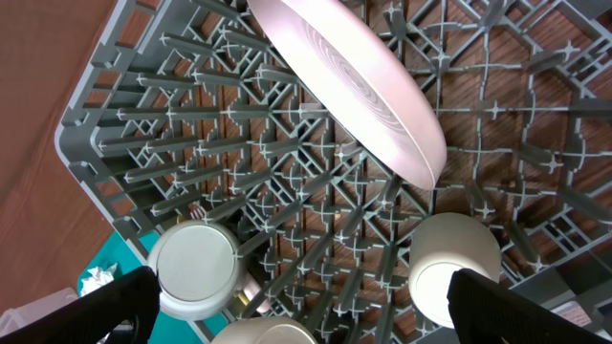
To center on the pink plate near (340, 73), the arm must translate right.
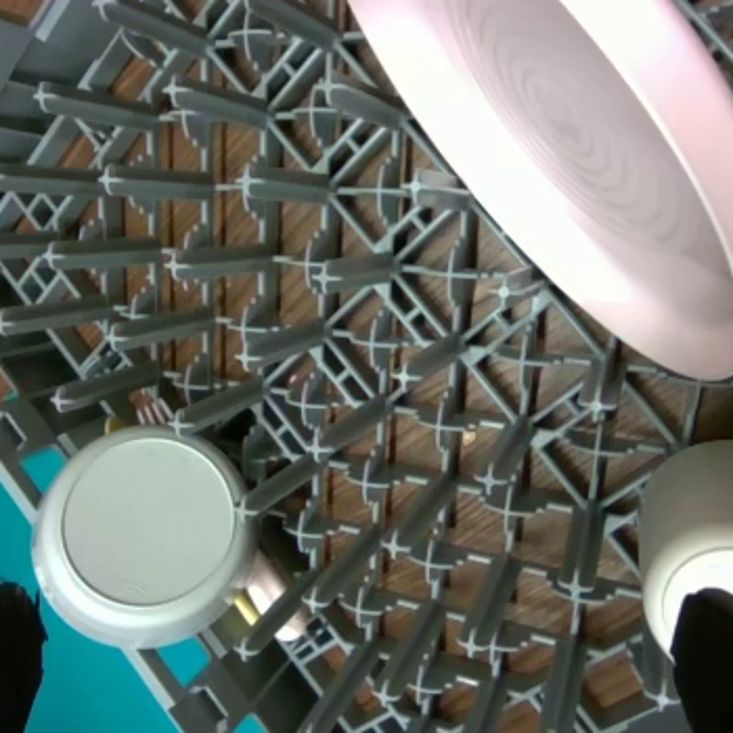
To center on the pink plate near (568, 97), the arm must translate right.
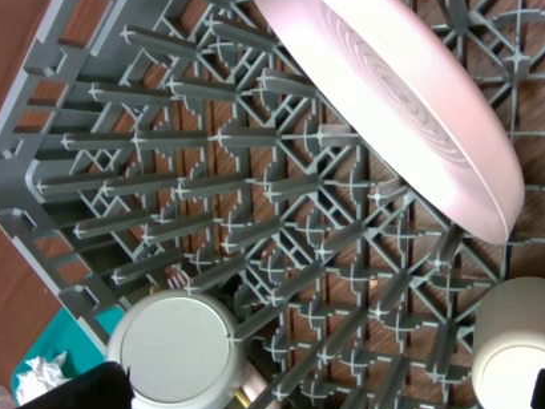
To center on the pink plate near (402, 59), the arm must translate right.
